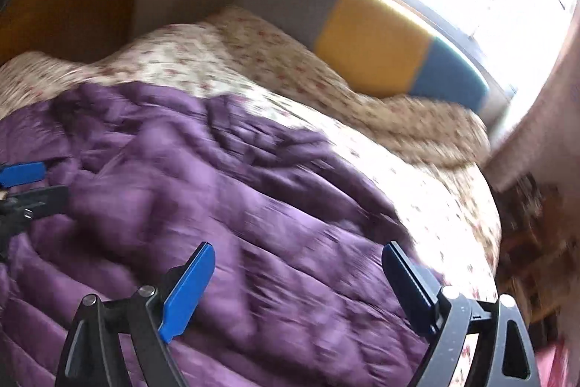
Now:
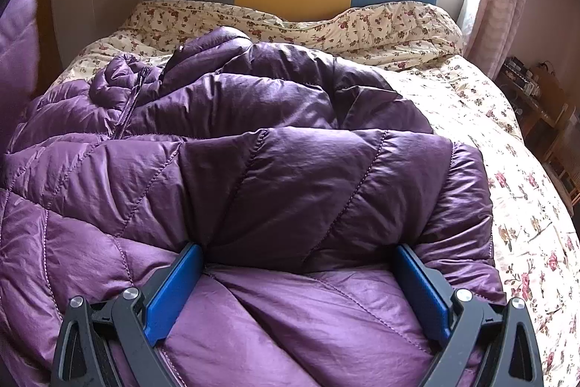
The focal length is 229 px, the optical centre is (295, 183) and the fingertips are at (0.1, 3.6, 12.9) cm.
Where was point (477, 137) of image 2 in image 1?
[448, 252]
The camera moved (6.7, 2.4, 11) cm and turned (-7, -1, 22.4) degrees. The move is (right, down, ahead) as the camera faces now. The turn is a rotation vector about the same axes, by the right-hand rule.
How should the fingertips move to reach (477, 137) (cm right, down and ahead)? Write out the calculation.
Same point in image 1: (448, 252)
Lens distortion: too large to triangulate
Depth ≈ 20.3 cm
Right of the camera ≈ 21.5 cm
Down from the camera ≈ -5.5 cm
From the fingertips = (right, down, depth) - fingertips = (21.5, -5.5, 20.3) - (0.1, 3.6, 12.9) = (21.4, -9.1, 7.4) cm
Would the fingertips close on that exact spot? no
